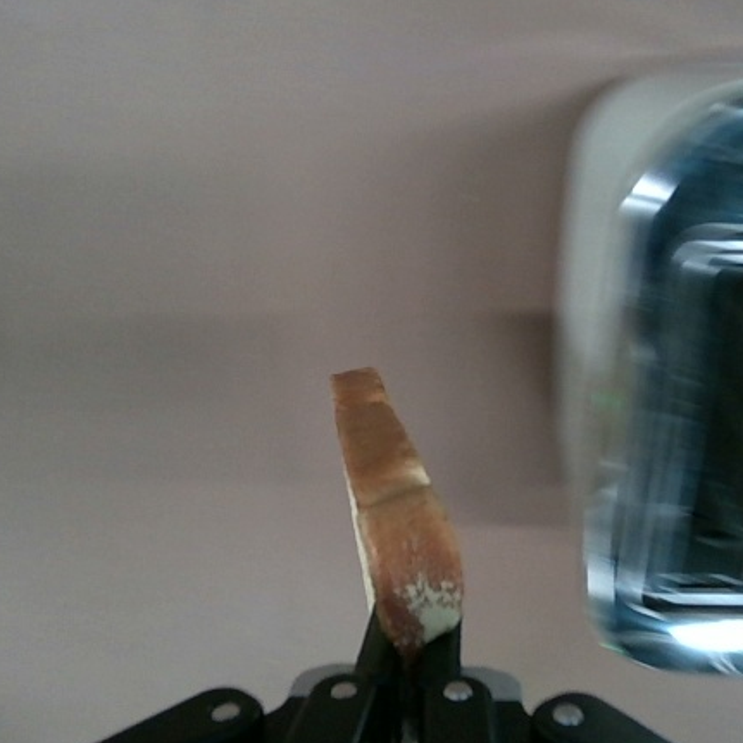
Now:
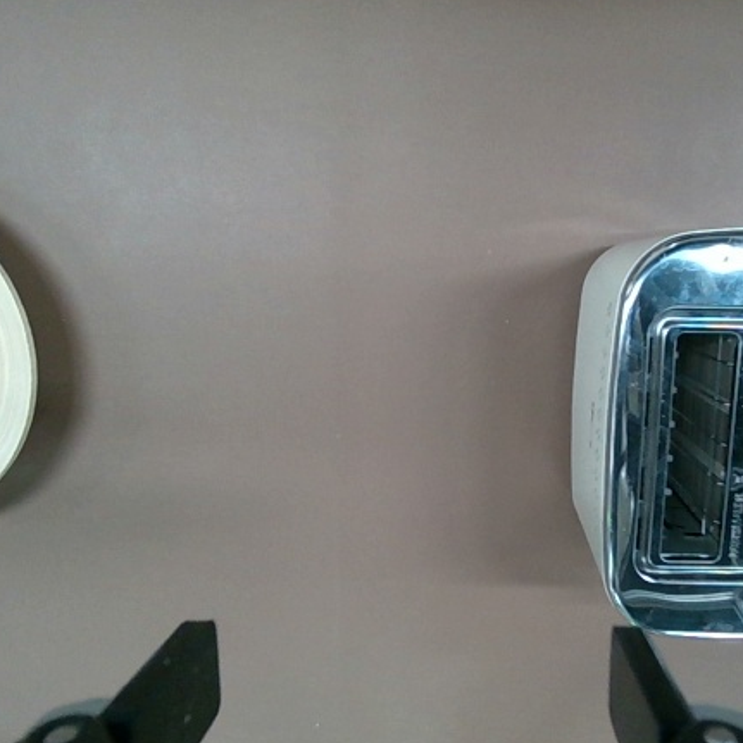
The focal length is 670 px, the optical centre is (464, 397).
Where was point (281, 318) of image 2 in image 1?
[154, 202]
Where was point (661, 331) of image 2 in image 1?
[683, 266]
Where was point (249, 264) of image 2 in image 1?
[92, 125]
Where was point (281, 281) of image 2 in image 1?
[144, 149]
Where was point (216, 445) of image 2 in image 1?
[104, 372]
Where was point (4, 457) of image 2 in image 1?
out of view
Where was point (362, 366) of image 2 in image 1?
[274, 266]
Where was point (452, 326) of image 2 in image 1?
[392, 207]
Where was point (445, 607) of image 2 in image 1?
hidden
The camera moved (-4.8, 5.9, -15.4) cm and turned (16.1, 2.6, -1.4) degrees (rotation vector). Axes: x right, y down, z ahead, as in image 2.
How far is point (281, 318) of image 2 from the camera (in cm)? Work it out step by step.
In image 1: (154, 202)
Lens distortion: small
Corrected for the turn = (154, 202) rotated by (-16.1, -2.6, 1.4) degrees = (133, 386)
Shift in x = 133 - 281 = -148 px
Pixels from centre = 133 - 464 = -331 px
Depth = (focal length × move right - pixels from centre × move ahead) / shift = (670 × (-4.8) - (-331) × (-15.4)) / (-148) = (-3216 - 5097.4) / (-148) = -8313.4 / (-148) = 56.2 cm
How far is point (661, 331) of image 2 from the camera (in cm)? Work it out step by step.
In image 1: (683, 266)
Lens distortion: small
Corrected for the turn = (683, 266) rotated by (-16.1, -2.6, 1.4) degrees = (648, 461)
Shift in y = 461 - 331 = 130 px
Pixels from centre = 461 - 397 = 64 px
Depth = (focal length × move down - pixels from centre × move ahead) / shift = (670 × 5.9 - 64 × (-15.4)) / 130 = (3953 - (-985.6)) / 130 = 4938.6 / 130 = 38.0 cm
